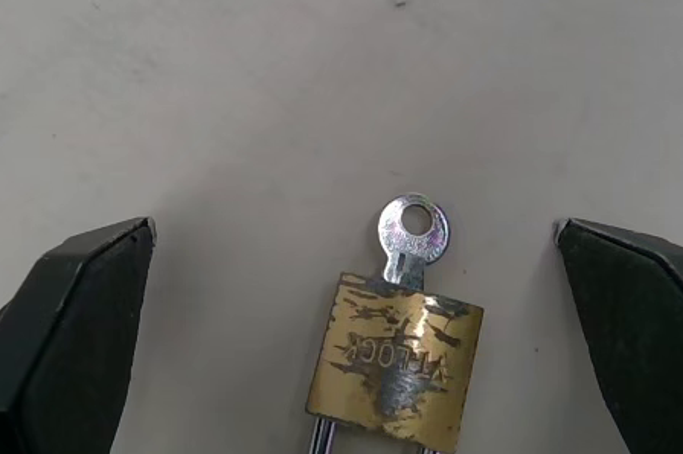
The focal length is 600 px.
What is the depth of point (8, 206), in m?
0.107
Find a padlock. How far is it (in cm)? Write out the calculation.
Location: (394, 366)
Opposite edges: (319, 360), (465, 390)
Span in the image = √((465 − 319)² + (390 − 360)²) = 149 px
Real span ≈ 2.3 cm
Distance from the camera = focal length × real span ÷ span in the image = 600 × 2.3 ÷ 149 = 9.3 cm
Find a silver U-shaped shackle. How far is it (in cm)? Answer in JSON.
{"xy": [410, 252], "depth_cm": 10.1}
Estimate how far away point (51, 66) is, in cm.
11.3
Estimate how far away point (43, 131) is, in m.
0.110
